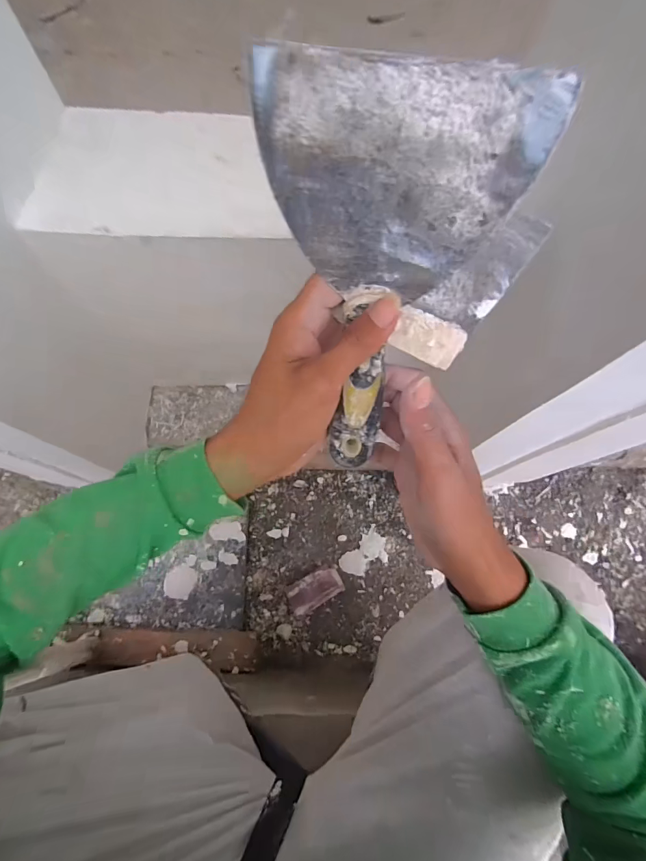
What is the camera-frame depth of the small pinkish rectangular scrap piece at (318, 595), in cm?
87.1
